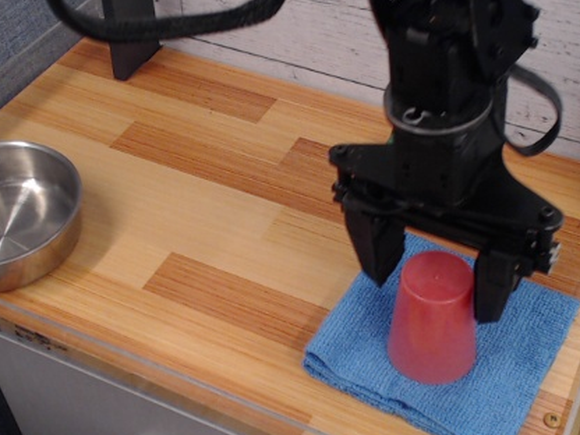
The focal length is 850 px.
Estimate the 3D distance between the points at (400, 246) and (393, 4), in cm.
13.7
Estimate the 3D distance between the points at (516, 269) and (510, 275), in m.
0.004
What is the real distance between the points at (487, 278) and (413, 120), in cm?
8.2
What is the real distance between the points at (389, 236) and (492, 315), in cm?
5.9
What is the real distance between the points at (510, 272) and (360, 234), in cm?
7.1
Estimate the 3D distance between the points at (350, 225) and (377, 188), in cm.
2.0
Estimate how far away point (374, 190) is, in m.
0.370
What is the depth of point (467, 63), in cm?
29.4
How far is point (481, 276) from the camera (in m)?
0.352
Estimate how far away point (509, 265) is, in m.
0.338
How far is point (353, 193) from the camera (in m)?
0.372
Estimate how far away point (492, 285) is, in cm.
35.2
